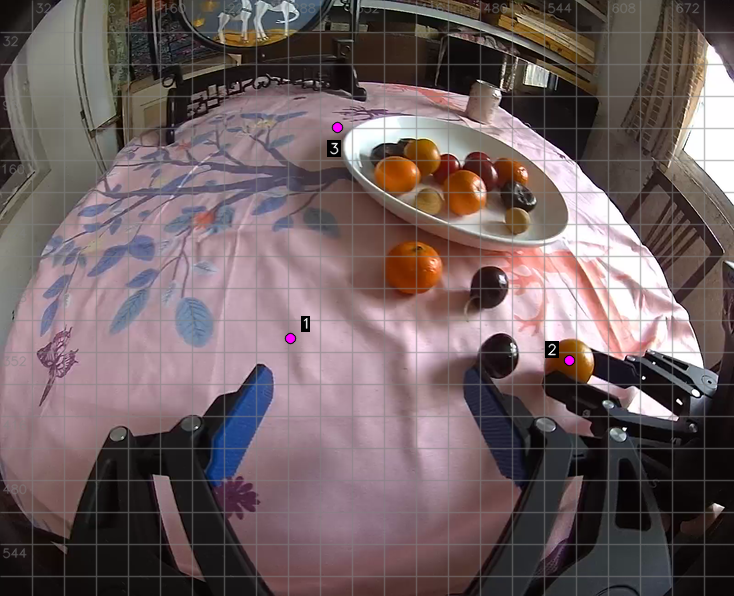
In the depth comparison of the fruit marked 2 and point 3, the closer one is the fruit marked 2.
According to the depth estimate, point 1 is 6 inches from the camera.
